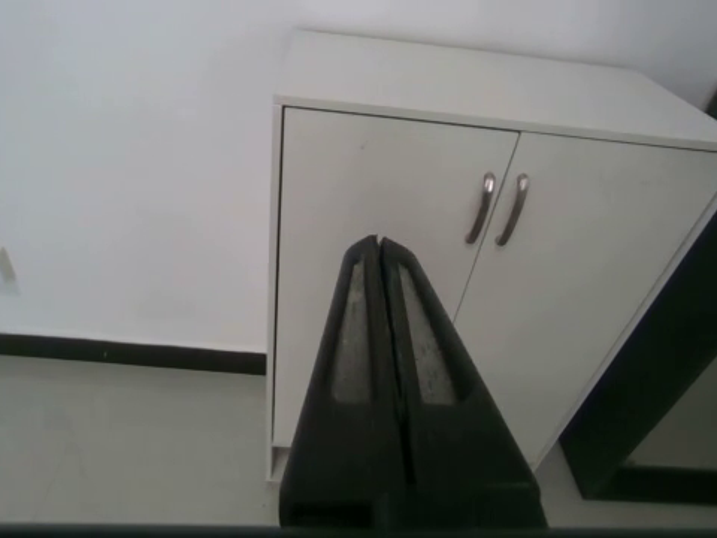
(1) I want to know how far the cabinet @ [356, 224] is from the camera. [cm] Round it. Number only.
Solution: 56
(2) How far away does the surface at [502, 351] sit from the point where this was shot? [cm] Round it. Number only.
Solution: 71
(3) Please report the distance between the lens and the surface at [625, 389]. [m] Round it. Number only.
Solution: 0.88
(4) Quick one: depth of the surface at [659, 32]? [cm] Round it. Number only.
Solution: 71
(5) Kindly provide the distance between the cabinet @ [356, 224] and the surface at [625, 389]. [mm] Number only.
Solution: 634
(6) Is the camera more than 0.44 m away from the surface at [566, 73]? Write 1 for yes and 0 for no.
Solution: 1
